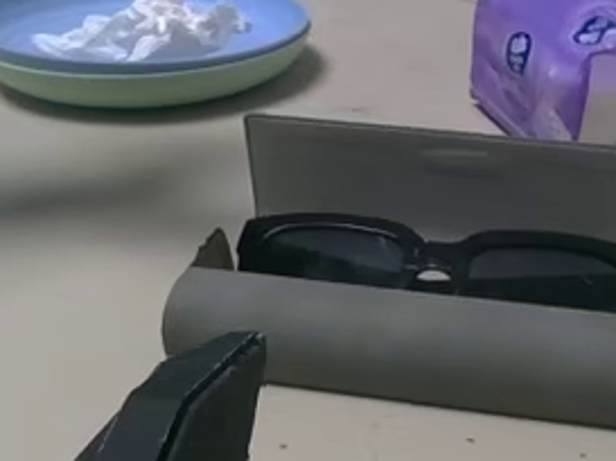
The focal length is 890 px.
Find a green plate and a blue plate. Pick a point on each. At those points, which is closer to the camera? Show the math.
Green plate: pixel (181, 87), depth ≈ 45.2 cm
Blue plate: pixel (271, 12), depth ≈ 56.1 cm
Comparison: 45.2 < 56.1
Closer: green plate
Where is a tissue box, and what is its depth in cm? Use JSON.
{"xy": [553, 73], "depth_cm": 38.8}
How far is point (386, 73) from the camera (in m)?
0.53
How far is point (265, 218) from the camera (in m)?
0.31
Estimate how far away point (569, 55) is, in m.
0.38
